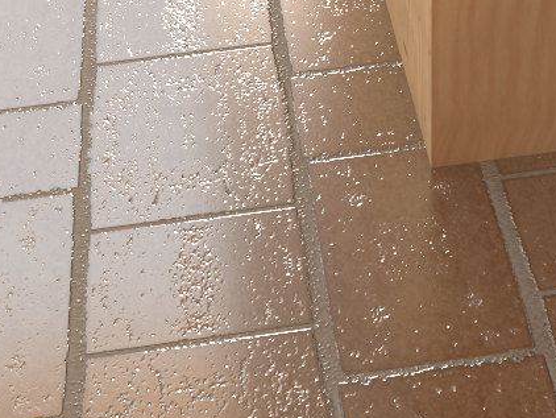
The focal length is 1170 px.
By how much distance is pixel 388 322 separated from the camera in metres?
2.10

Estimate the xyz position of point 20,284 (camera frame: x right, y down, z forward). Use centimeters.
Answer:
(-48, 14, 225)

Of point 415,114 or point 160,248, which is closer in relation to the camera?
point 160,248

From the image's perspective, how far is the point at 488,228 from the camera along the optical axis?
2235 mm

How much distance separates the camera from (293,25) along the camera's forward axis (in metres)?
2.72

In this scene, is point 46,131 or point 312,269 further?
point 46,131

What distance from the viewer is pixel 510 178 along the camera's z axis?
2.32m

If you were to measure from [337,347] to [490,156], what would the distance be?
55 cm

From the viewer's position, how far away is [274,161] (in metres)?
2.41

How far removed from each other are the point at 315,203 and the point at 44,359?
0.59 metres

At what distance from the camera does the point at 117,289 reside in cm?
222

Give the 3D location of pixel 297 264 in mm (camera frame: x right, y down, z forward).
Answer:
(37, 103, 2218)

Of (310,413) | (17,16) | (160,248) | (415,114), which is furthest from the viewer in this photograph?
(17,16)

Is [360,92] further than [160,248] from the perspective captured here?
Yes

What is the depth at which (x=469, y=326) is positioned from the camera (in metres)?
2.08

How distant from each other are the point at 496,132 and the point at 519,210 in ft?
0.54

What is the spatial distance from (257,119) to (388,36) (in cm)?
39

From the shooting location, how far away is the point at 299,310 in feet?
7.03

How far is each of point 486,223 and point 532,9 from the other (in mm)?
423

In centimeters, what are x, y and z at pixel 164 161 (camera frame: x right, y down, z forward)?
(-24, -10, 244)

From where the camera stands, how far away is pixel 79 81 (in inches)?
104

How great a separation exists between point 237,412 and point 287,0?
3.78ft

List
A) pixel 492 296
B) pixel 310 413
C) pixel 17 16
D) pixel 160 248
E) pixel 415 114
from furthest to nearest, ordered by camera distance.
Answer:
pixel 17 16 > pixel 415 114 > pixel 160 248 > pixel 492 296 > pixel 310 413
